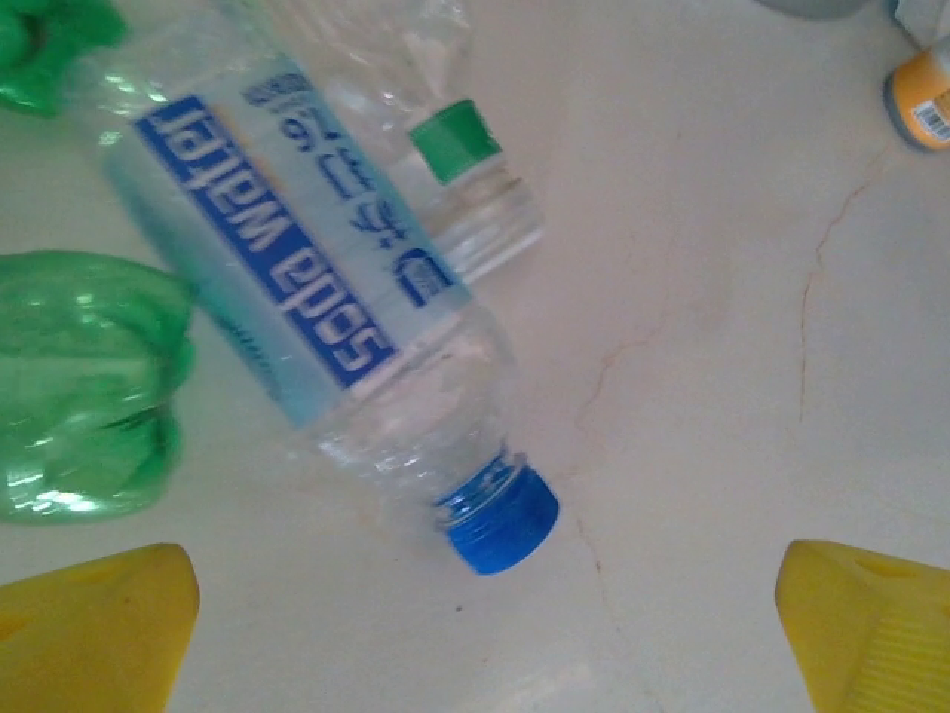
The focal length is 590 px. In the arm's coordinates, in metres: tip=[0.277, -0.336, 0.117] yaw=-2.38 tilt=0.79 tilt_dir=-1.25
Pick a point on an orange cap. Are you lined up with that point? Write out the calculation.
Orange cap: pixel (921, 97)
Where the gripper would land if lowered vertically: (360, 539)
Gap right in the picture ≈ 0.283 m
Gap up in the picture ≈ 0.219 m
Picture right, in the arm's axes = (cos(yaw), sin(yaw)) = (cos(-2.38), sin(-2.38)) = (-0.724, -0.690)
Picture up, in the arm's axes = (-sin(yaw), cos(yaw)) = (0.690, -0.724)
Move = gap right * picture right + gap up * picture up = 0.283 * (-0.724, -0.690) + 0.219 * (0.690, -0.724) = (-0.054, -0.354) m
New position = tip + move = (0.277, -0.336) + (-0.054, -0.354) = (0.223, -0.690) m
Length of the move = sqrt((-0.054)^2 + (-0.354)^2) = 0.358 m
Lined up (within 0.02 m)? 0.358 >= 0.02, so no
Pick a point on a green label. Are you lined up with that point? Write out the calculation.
Green label: pixel (468, 164)
Where the gripper would land if lowered vertically: (360, 539)
Gap right in the picture ≈ 0.019 m
Gap up in the picture ≈ 0.109 m
Picture right, in the arm's axes = (cos(yaw), sin(yaw)) = (cos(-2.38), sin(-2.38)) = (-0.724, -0.690)
Picture up, in the arm's axes = (-sin(yaw), cos(yaw)) = (0.690, -0.724)
Move = gap right * picture right + gap up * picture up = 0.019 * (-0.724, -0.690) + 0.109 * (0.690, -0.724) = (0.061, -0.092) m
New position = tip + move = (0.277, -0.336) + (0.061, -0.092) = (0.338, -0.428) m
Length of the move = sqrt(0.061^2 + (-0.092)^2) = 0.110 m
Lined up (within 0.02 m)? 0.110 >= 0.02, so no
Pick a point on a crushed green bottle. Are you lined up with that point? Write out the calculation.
Crushed green bottle: pixel (82, 386)
Where the gripper would land if lowered vertically: (360, 539)
Gap right in the picture ≈ -0.069 m
Gap up in the picture ≈ 0.034 m
Picture right, in the arm's axes = (cos(yaw), sin(yaw)) = (cos(-2.38), sin(-2.38)) = (-0.724, -0.690)
Picture up, in the arm's axes = (-sin(yaw), cos(yaw)) = (0.690, -0.724)
Move = gap right * picture right + gap up * picture up = -0.069 * (-0.724, -0.690) + 0.034 * (0.690, -0.724) = (0.073, 0.023) m
New position = tip + move = (0.277, -0.336) + (0.073, 0.023) = (0.350, -0.313) m
Length of the move = sqrt(0.073^2 + 0.023^2) = 0.077 m
Lined up (within 0.02 m)? 0.077 >= 0.02, so no
